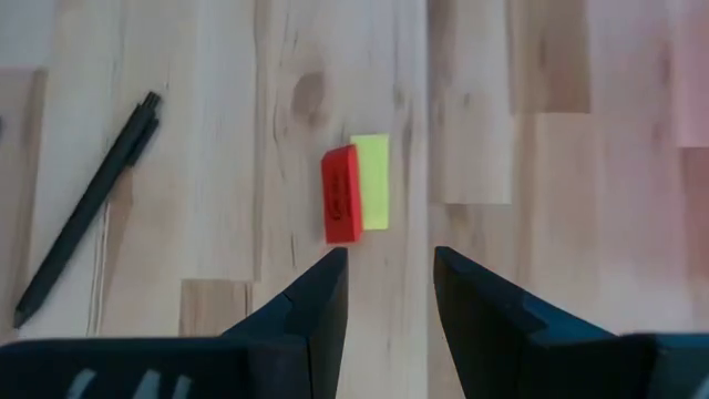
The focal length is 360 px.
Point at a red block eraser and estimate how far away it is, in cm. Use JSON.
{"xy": [340, 167], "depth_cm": 18.2}
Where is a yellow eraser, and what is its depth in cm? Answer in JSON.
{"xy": [372, 143], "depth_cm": 19.0}
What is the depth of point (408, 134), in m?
0.19
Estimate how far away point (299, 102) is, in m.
0.19
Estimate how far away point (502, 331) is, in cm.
6.5
